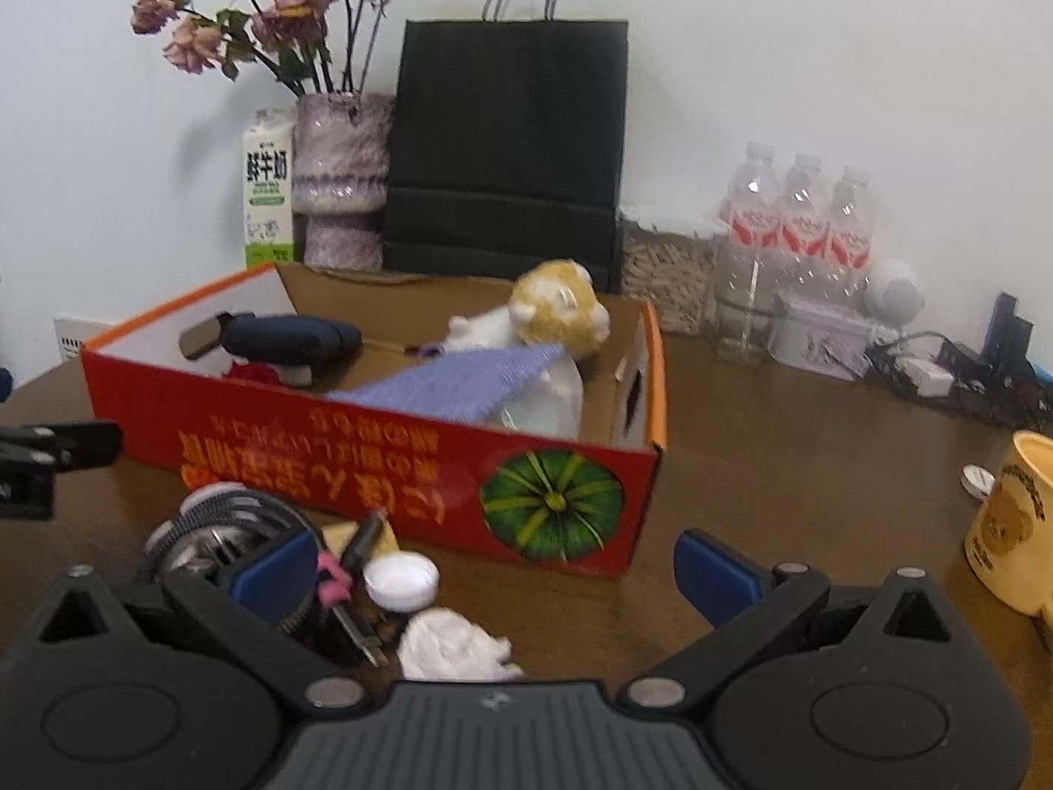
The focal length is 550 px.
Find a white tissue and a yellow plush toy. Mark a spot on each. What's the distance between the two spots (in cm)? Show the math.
White tissue: pixel (441, 646), depth ≈ 17.6 cm
Yellow plush toy: pixel (555, 304), depth ≈ 32.1 cm
Gap in the image plane ≈ 15.2 cm
Depth gap = 32.1 - 17.6 = 14.5 cm
Total distance = sqrt(gap in the image plane^2 + depth gap^2) = sqrt(15.2^2 + 14.5^2) = 21.0 cm
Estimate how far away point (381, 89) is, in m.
0.65
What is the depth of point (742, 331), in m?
0.51
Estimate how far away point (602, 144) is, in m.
0.50
